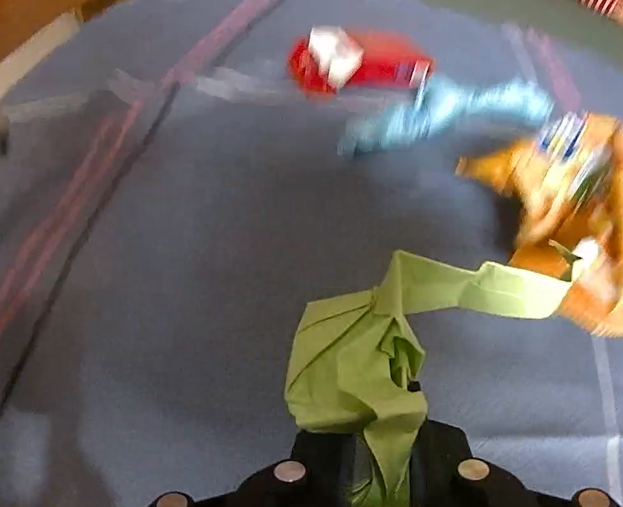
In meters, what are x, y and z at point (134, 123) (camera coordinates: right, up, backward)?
(-0.135, 0.098, -0.263)

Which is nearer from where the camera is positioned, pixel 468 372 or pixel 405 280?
pixel 405 280

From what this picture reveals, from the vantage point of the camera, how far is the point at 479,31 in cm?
38.7

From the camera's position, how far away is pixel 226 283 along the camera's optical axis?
18.1 centimetres

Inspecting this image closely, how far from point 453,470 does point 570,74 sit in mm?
444

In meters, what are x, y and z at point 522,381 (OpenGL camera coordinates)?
(0.090, -0.055, -0.146)

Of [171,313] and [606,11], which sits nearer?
[171,313]

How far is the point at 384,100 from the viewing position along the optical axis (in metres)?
0.273

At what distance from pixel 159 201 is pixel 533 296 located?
0.638ft

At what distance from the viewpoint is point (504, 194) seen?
0.703 feet

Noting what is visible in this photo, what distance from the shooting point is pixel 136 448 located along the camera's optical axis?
0.134 meters

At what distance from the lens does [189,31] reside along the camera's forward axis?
0.370m

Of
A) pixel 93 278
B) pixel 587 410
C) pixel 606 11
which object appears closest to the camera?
pixel 587 410

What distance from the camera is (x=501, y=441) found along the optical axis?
0.428ft

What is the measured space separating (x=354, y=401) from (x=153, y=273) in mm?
135

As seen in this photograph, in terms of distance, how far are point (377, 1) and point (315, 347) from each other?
0.491 m

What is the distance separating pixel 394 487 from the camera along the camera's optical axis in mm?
84

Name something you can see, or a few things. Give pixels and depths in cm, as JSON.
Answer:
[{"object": "orange chip bag", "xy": [593, 225], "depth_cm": 14.3}, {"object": "green paper scrap", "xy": [362, 348], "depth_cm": 9.4}]
